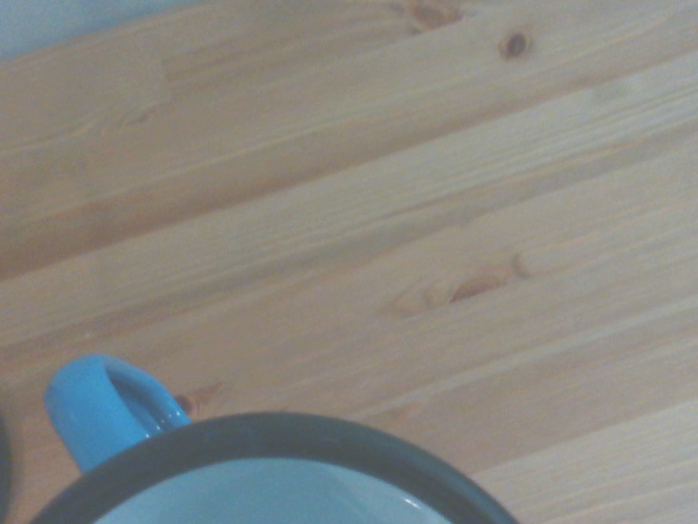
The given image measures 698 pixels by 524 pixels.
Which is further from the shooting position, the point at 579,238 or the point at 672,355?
the point at 579,238

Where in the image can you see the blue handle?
(106, 402)

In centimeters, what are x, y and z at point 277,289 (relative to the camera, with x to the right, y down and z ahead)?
(-4.2, 1.6, 48.8)

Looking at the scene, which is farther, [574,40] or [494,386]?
[574,40]

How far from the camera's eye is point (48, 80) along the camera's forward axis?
572 millimetres

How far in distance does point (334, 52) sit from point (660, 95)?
0.688ft

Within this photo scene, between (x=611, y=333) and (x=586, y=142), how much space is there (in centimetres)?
12.4

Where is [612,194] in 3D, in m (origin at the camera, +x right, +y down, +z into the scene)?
(0.156, -0.040, 0.492)

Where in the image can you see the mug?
[278, 512]

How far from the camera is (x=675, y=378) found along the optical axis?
1.455 ft

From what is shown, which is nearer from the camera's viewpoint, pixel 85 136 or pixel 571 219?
pixel 571 219

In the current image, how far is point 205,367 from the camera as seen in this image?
18.57 inches

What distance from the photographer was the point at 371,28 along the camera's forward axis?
22.18 inches

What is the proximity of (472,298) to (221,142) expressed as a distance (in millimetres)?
192

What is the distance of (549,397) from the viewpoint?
0.45 m

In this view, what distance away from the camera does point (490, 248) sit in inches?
19.11

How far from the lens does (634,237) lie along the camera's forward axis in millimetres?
479

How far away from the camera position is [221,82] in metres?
0.56

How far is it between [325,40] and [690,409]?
0.33 metres
